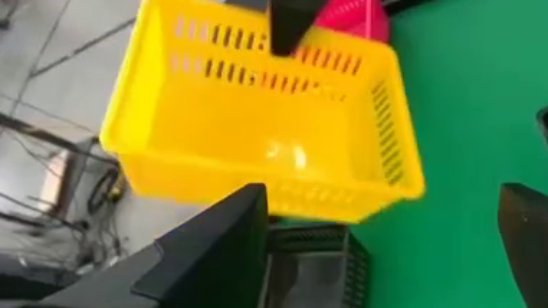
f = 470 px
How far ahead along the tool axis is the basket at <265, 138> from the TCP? Approximately 18.6 cm.
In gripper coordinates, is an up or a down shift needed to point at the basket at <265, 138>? It's down in the gripper's frame.
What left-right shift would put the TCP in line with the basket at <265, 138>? Probably 6.0 cm left.
